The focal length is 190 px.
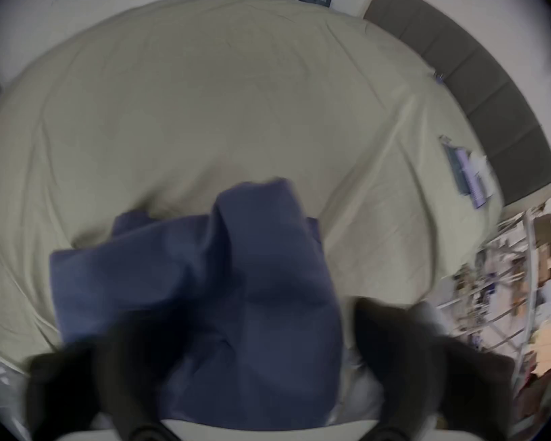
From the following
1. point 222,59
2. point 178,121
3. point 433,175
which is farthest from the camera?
point 433,175

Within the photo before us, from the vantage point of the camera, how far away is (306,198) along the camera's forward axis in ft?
0.611

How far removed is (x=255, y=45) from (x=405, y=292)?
16.80 inches

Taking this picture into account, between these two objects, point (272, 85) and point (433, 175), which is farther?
point (433, 175)

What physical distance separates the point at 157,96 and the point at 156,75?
4.3cm

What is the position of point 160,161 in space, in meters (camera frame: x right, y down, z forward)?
(-0.104, -0.053, 0.148)

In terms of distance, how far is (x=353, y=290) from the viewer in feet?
0.616

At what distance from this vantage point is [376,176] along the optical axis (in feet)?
0.743

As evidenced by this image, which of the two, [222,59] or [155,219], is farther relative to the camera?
[222,59]

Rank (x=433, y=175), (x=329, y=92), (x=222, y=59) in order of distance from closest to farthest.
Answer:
(x=222, y=59) < (x=329, y=92) < (x=433, y=175)

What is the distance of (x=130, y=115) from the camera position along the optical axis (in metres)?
0.143

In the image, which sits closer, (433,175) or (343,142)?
(343,142)

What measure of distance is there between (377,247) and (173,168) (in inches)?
9.04

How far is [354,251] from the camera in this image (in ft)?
0.636

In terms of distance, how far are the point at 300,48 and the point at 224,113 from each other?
0.743ft

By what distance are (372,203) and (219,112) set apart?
20.2 centimetres

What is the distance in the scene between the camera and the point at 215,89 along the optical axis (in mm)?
179

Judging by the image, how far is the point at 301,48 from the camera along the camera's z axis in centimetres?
24.8

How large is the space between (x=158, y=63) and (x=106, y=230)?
22.0cm

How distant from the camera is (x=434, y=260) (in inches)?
9.50

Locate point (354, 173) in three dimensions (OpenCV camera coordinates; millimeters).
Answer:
(94, -55, 213)

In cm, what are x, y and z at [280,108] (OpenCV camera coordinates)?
(0.6, -13.0, 19.9)

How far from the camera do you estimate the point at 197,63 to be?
180 mm
